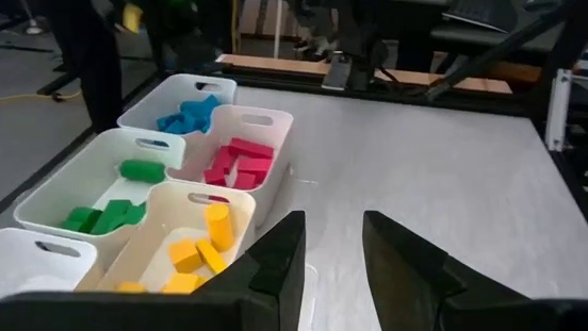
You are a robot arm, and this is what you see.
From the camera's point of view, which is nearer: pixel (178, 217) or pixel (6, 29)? pixel (178, 217)
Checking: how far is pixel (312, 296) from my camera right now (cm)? 41
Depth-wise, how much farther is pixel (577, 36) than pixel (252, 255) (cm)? 52
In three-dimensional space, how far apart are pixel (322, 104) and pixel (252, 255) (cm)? 70
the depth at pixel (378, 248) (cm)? 9
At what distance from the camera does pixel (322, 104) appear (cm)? 75
